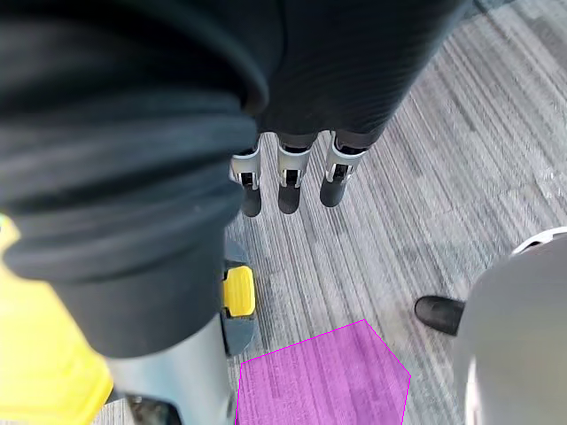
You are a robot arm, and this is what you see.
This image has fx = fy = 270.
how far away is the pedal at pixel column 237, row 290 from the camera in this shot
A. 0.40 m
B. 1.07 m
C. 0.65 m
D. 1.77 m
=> C
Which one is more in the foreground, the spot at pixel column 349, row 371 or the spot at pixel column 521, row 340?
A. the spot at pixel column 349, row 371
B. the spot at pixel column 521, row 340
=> B
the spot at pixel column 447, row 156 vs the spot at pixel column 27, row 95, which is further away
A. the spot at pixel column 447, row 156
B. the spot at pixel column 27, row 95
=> A
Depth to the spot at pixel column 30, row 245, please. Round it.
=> 0.04 m.
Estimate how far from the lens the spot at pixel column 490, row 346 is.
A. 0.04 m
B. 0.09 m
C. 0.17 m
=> C
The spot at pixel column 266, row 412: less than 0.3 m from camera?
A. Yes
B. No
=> B
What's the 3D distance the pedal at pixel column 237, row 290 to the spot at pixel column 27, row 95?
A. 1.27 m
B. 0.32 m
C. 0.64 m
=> C
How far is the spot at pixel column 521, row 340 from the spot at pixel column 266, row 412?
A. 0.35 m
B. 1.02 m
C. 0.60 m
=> C
